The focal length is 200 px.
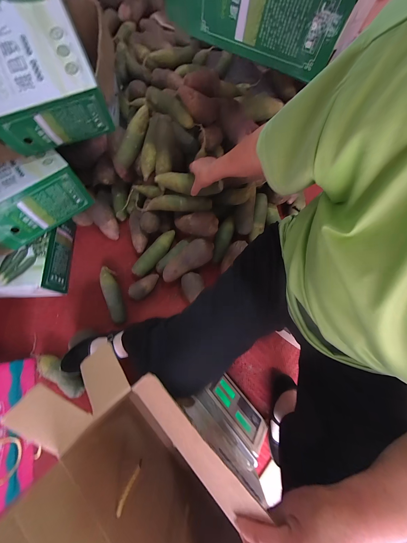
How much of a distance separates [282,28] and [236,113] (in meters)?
0.384

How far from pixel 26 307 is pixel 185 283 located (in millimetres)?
565

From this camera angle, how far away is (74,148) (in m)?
0.693

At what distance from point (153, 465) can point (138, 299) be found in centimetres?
43.0

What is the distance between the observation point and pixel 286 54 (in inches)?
13.49

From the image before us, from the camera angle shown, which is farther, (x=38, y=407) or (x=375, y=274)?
(x=38, y=407)

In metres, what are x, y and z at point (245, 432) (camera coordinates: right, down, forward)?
(0.116, 0.441, 0.555)

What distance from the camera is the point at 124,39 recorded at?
933mm

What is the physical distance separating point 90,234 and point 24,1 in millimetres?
569

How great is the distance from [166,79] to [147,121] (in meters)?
0.351

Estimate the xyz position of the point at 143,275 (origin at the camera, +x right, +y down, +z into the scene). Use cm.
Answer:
(-20.6, 1.4, 69.7)

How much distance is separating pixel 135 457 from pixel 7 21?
0.961m

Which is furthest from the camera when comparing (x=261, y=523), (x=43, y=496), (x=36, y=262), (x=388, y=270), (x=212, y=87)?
(x=212, y=87)

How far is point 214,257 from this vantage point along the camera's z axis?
2.378ft

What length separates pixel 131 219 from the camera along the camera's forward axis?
0.714m

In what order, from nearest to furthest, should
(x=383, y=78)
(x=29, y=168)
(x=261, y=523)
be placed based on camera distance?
(x=383, y=78), (x=261, y=523), (x=29, y=168)

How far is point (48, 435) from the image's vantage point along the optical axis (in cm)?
27.6

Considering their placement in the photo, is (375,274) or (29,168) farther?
(29,168)

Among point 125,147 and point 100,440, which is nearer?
point 100,440

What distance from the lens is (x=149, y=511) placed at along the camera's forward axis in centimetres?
34.1

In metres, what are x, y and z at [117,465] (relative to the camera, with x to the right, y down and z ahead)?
(-0.150, 0.337, 0.352)

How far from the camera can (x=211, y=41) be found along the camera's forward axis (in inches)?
15.00

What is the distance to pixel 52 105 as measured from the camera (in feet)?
1.510
